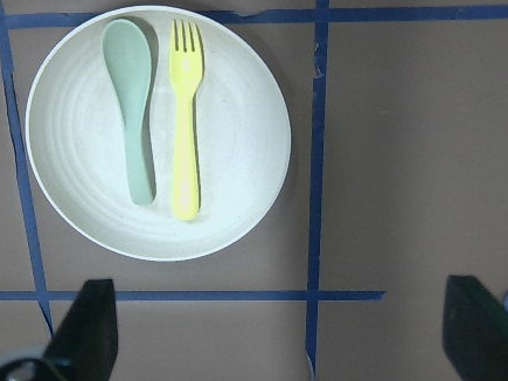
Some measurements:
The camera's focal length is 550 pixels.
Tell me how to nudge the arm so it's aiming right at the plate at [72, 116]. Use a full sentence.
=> The planar move that aligns the end effector with the plate at [72, 116] is 14.7 cm to the left and 1.5 cm up.
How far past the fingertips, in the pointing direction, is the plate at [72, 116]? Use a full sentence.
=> Projected onto the approach axis, the distance from the fingertips to the plate at [72, 116] comes to 27.2 cm.
